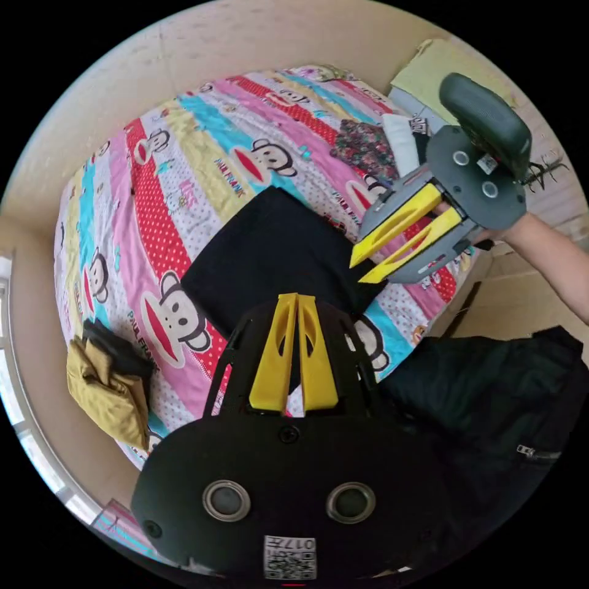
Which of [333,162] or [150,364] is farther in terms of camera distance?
[333,162]

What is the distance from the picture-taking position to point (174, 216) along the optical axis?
1.436 ft

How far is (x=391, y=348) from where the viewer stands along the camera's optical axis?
1.557 ft

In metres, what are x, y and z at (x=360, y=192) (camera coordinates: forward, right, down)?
(0.551, 0.237, -0.409)

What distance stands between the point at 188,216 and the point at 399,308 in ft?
2.42

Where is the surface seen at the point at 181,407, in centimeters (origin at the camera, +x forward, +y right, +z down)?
(40.9, -36.5, 33.6)

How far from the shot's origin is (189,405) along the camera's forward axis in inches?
16.39

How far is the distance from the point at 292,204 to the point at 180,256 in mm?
365

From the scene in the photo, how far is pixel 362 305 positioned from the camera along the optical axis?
44.9 centimetres

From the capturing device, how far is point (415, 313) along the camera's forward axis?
0.50 metres

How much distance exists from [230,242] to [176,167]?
46.6 centimetres

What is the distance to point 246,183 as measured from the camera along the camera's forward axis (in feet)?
1.57

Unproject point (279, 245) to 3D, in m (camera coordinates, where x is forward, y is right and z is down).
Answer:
(0.441, -0.048, -0.148)

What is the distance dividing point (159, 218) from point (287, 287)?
50.0 centimetres

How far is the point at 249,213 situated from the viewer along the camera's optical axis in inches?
16.89

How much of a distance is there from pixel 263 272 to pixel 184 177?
497 mm

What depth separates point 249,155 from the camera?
487 mm

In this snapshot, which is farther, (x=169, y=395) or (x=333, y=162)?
(x=333, y=162)

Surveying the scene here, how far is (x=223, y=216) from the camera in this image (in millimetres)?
462

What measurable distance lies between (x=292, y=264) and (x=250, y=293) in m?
0.13

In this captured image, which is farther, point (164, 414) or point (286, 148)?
point (286, 148)
